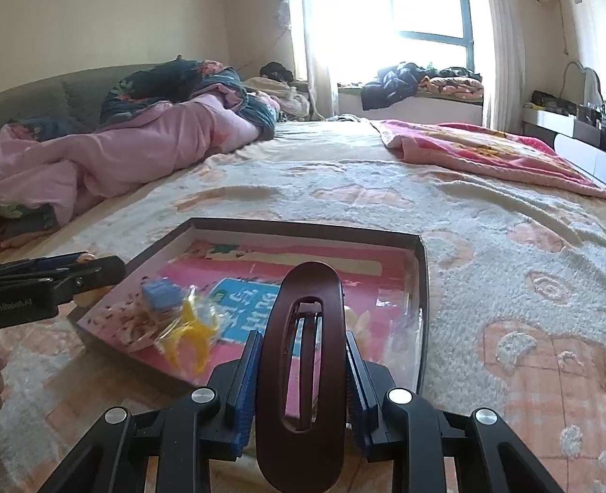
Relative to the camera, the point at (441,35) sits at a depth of 236.5 cm.
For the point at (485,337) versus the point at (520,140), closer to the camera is the point at (485,337).
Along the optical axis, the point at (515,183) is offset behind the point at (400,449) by 51.3 cm.
